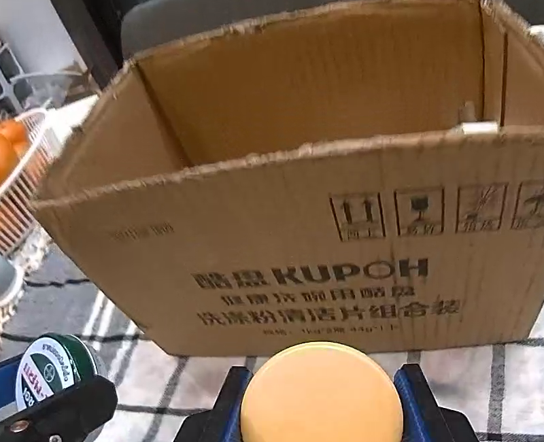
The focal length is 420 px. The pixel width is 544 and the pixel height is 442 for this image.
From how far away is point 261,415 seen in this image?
0.097m

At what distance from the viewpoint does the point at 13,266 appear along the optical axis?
0.401 meters

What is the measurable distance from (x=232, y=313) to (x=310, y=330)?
4.1cm

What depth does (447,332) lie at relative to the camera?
198mm

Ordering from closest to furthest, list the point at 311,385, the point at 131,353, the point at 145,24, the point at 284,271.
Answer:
the point at 311,385 → the point at 284,271 → the point at 131,353 → the point at 145,24

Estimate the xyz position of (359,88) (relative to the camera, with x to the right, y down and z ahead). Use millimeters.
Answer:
(54, -87, 258)

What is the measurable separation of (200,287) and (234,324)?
3.7 cm

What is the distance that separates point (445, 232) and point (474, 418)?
0.401 ft

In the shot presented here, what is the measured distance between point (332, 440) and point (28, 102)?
6.236 feet

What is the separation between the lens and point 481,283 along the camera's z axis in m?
0.161

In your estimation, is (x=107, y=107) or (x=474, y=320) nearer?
(x=474, y=320)

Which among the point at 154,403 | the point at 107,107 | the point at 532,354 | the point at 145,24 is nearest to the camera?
the point at 532,354

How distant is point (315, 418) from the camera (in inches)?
3.71

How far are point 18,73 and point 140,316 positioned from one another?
185.9 cm

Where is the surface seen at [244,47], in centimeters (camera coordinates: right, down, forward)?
(-1.9, -11.0, 24.9)

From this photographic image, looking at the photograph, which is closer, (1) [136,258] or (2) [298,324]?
(1) [136,258]

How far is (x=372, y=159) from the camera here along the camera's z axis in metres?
0.121

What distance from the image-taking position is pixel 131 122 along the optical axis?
25.7 centimetres

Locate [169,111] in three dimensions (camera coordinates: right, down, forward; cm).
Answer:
(-7.4, -7.9, 29.0)

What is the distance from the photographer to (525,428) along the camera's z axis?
0.173 m

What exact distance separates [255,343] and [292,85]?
0.163 m

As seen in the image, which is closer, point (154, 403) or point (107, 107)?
point (107, 107)

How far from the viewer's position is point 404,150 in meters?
0.117
